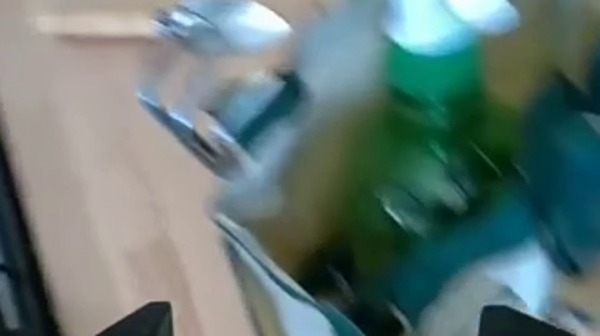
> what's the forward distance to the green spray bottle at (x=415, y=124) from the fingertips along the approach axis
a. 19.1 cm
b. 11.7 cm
b
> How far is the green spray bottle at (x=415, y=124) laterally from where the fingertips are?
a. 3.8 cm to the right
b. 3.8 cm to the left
a
